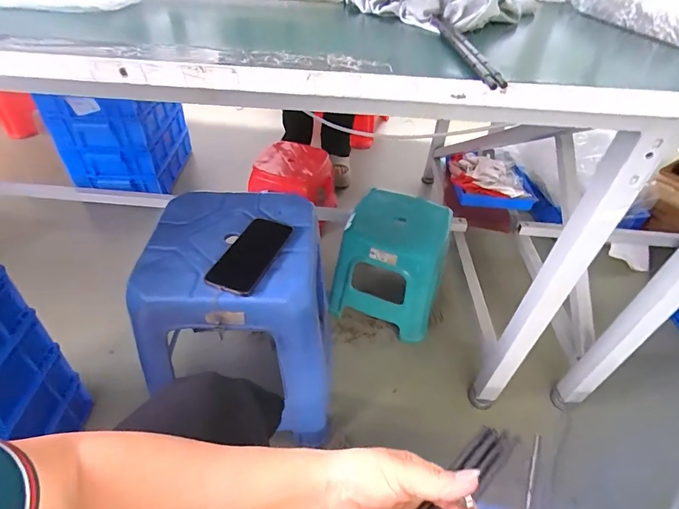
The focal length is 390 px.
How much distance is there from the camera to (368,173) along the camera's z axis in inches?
77.34

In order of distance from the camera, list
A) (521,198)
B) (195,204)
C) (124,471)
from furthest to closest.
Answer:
(521,198), (195,204), (124,471)

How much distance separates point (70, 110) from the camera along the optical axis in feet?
3.85

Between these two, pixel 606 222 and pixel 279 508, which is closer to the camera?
pixel 279 508

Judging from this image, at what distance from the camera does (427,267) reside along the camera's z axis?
88.9cm

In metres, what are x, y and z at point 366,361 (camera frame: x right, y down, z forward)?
(0.064, 0.257, 0.940)

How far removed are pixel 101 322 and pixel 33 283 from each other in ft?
0.84

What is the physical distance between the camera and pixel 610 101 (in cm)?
32.3

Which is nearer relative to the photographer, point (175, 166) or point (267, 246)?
point (267, 246)

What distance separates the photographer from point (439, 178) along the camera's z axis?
1506mm

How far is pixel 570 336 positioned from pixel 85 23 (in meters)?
1.01

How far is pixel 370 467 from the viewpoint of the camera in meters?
0.32

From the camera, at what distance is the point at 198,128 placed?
70.38 inches

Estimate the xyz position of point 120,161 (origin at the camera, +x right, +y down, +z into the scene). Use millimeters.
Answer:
(-725, -308, 1272)

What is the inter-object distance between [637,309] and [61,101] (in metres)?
1.54

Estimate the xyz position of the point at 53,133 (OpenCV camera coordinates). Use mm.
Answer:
(-929, -395, 1243)

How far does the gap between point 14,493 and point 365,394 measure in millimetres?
730

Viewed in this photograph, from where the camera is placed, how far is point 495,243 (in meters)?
1.15

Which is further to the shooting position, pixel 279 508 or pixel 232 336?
pixel 232 336

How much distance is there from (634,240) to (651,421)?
0.58 metres

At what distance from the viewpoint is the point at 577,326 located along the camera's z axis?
0.85 metres

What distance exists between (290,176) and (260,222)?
558mm

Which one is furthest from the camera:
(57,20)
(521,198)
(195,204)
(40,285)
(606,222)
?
(40,285)
